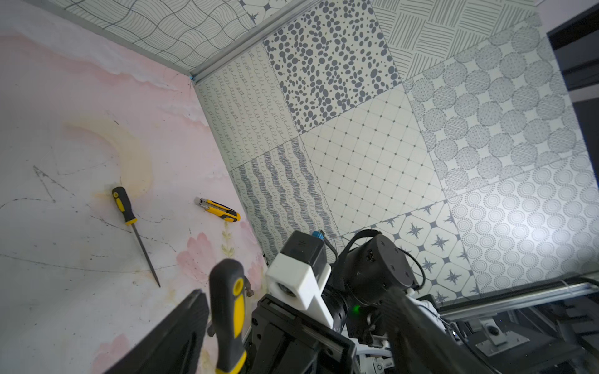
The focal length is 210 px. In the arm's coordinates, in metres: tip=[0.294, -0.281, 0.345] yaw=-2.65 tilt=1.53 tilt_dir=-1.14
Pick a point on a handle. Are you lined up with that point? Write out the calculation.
Handle: at (228, 311)
Spot straight below the gripper: (231, 324)
Error right in the picture ≈ -0.007 m
Error up in the picture ≈ 0.002 m
Picture right, in the arm's axes = (cos(yaw), sin(yaw)) = (cos(-2.65), sin(-2.65)) = (-0.882, -0.472)
Picture up, in the arm's axes = (-sin(yaw), cos(yaw)) = (0.472, -0.882)
Move = error right · picture right + error up · picture up = -0.007 · (-0.882, -0.472) + 0.002 · (0.472, -0.882) = (0.007, 0.002) m
New position = tip + move = (0.294, -0.281) + (0.007, 0.002) = (0.301, -0.279) m
Distance to move = √(0.007² + 0.002²) = 0.007 m
Lined up (within 0.02 m)? 0.007 < 0.02, so yes
